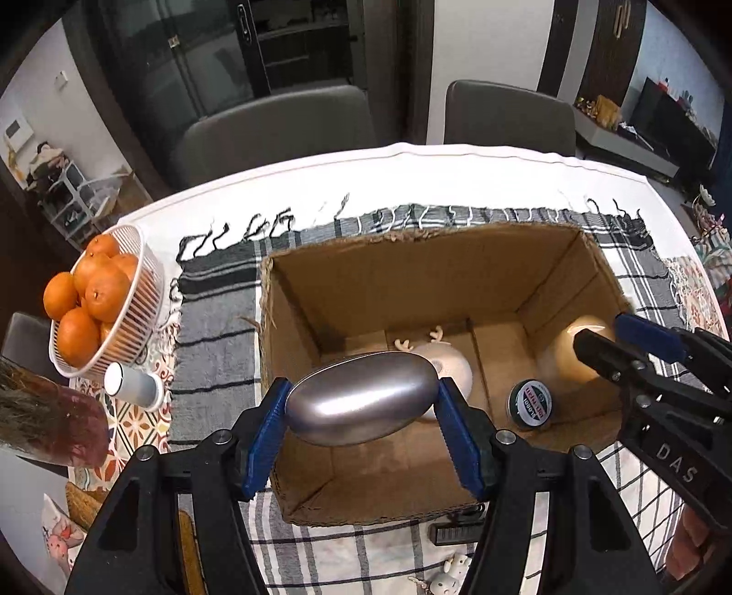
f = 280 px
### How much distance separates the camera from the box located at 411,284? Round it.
The box located at 411,284 sits about 0.20 m away.

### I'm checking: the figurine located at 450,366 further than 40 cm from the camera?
No.

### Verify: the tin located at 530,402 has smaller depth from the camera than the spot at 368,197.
Yes.

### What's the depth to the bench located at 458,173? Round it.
Around 0.40 m.

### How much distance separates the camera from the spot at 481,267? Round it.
Estimated at 0.19 m.

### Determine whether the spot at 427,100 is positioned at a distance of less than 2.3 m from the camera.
Yes.

